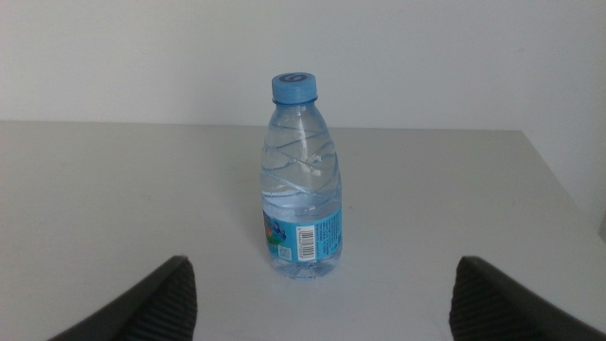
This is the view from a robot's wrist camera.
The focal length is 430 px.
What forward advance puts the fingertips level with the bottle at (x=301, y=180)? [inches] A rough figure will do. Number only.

8

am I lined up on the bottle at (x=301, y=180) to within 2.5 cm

Nope.

